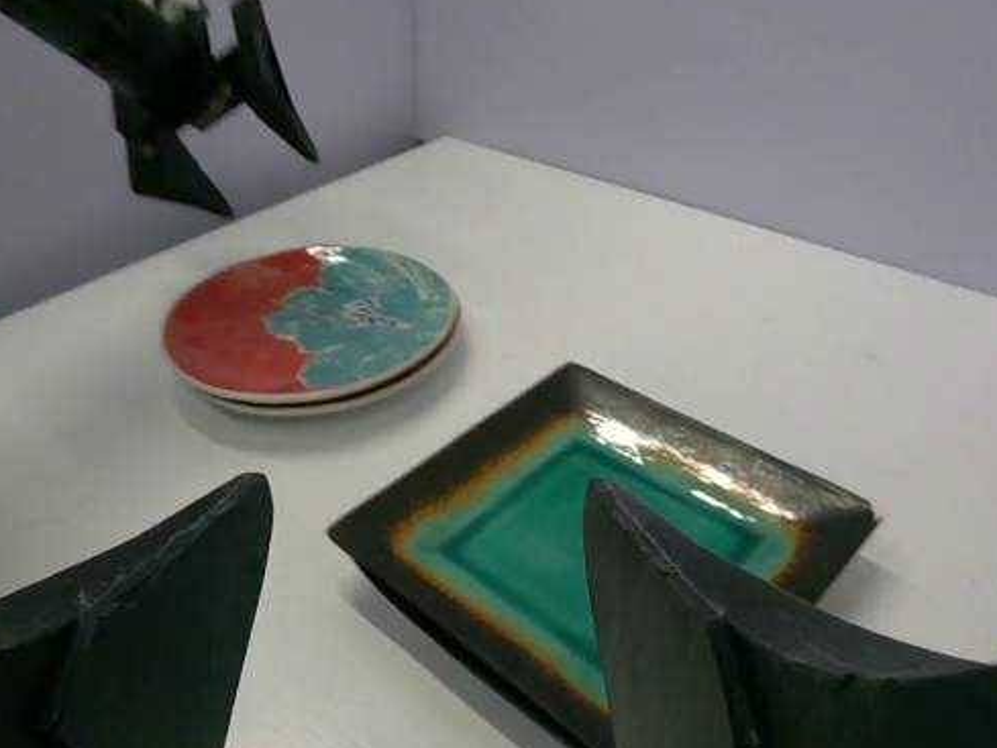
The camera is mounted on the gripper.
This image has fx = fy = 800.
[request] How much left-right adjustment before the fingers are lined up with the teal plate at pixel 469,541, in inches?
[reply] 0.5 in right
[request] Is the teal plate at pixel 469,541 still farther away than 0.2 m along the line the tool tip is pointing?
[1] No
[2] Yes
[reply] 1
